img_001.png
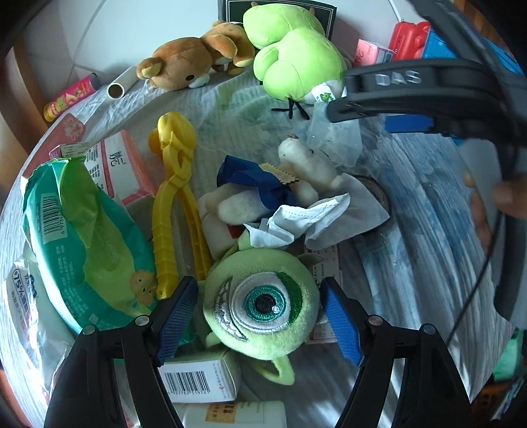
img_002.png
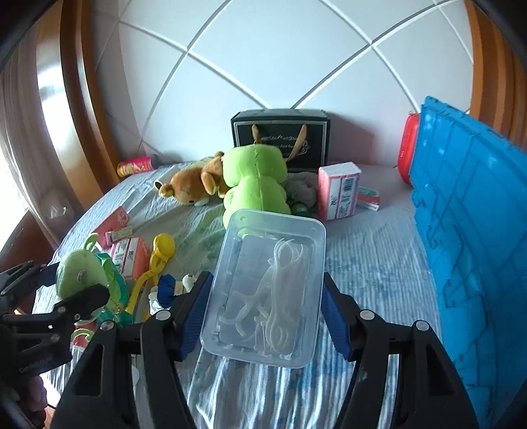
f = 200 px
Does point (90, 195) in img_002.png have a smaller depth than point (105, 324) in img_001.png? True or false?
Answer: False.
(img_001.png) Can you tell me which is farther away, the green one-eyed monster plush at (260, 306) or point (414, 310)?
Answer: point (414, 310)
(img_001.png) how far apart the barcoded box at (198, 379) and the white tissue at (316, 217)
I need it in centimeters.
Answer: 11.6
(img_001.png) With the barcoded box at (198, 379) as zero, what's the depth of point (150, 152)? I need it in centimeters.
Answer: 11.9
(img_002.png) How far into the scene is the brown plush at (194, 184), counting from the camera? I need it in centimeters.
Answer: 46.2
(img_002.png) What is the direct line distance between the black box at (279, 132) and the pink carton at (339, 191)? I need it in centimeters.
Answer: 25.4
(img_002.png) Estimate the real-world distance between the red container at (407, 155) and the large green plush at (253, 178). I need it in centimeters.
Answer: 47.3
